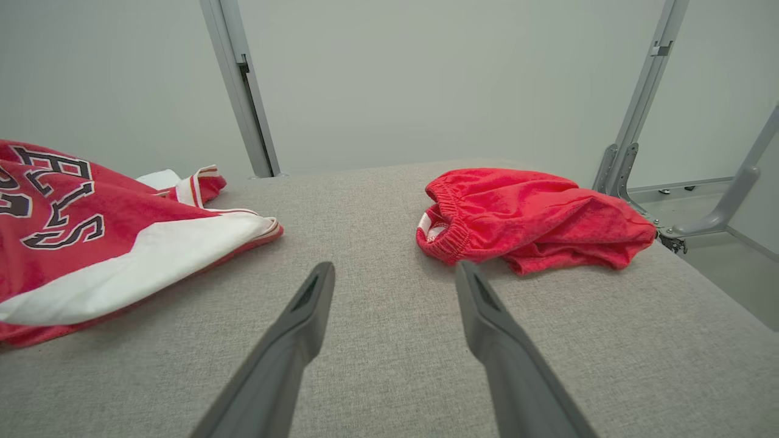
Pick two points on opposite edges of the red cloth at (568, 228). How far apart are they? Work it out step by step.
Actual size ≈ 18.2 cm
Edge pixels: (428, 208), (652, 241)
Size in the image = √((652 - 428)² + (241 - 208)²) = 226 px
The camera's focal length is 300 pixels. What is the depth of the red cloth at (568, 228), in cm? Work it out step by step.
Distance = focal length × actual size / size in the image = 300 × 18.2 / 226 = 24.2 cm
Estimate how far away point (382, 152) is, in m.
0.776
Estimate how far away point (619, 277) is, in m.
0.238
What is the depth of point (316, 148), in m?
0.745
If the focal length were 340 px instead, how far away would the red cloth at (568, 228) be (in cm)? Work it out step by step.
Distance = focal length × actual size / size in the image = 340 × 18.2 / 226 = 27.4 cm
